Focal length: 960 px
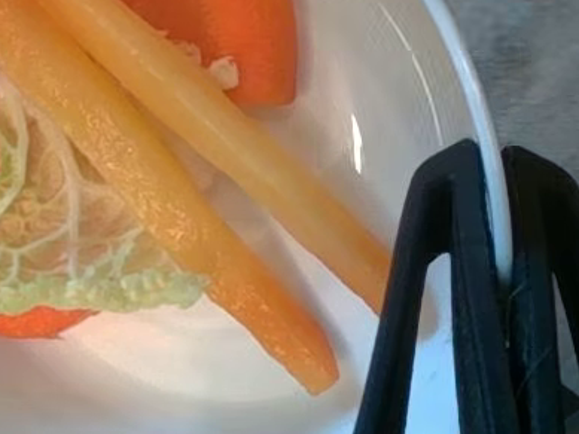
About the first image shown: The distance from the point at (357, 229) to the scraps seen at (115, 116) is 37 mm.
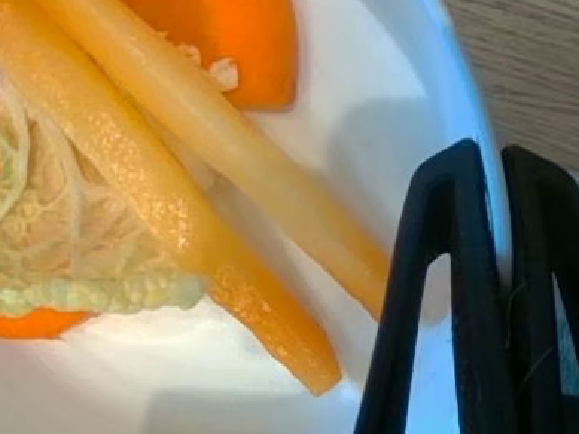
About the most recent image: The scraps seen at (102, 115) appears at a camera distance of 135 mm.
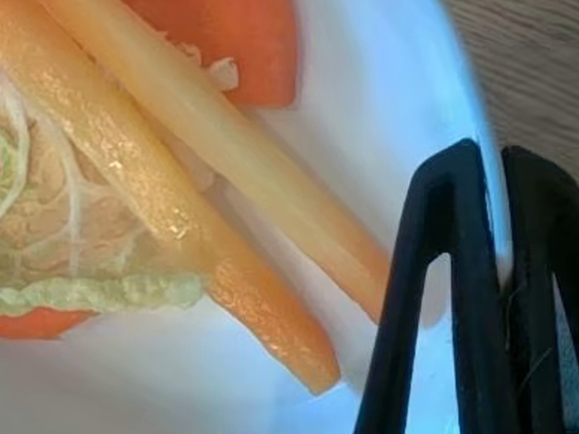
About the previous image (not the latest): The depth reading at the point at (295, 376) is 149 mm.
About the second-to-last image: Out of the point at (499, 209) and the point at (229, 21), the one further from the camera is the point at (229, 21).
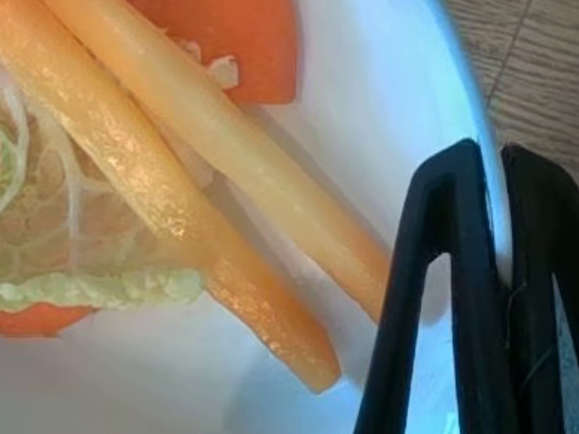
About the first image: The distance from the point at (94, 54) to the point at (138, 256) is 30 mm.
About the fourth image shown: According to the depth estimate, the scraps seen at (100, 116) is 135 mm from the camera.
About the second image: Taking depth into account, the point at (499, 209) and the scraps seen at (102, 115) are 59 mm apart.
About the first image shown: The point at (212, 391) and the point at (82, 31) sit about 66 mm from each other.
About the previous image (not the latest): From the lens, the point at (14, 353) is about 165 mm away.
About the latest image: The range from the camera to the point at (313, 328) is 147 mm.
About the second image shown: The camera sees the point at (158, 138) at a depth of 138 mm.
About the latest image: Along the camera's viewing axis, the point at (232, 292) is 142 mm out.
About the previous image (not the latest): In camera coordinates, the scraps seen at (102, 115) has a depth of 133 mm.
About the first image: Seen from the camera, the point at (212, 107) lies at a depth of 134 mm.
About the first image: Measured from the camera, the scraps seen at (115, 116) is 136 mm away.
